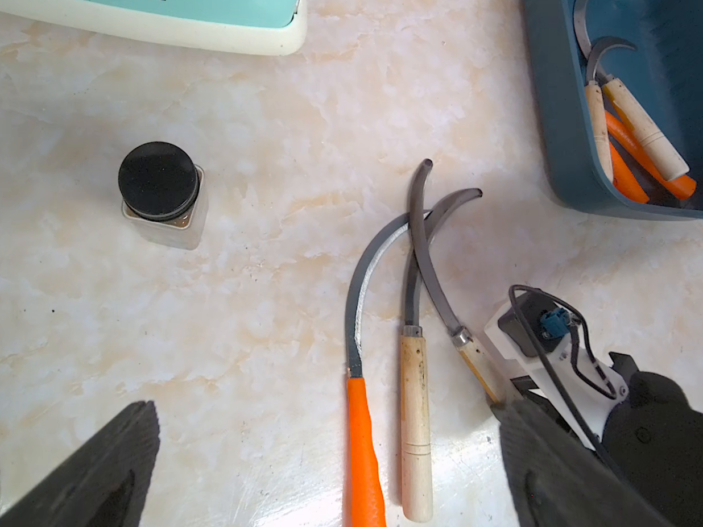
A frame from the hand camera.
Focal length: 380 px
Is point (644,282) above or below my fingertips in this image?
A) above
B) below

A)

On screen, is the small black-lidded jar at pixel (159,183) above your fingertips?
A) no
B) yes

B)

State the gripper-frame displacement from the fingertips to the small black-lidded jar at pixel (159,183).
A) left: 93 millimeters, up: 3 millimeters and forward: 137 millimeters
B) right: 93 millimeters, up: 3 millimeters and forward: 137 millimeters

A)

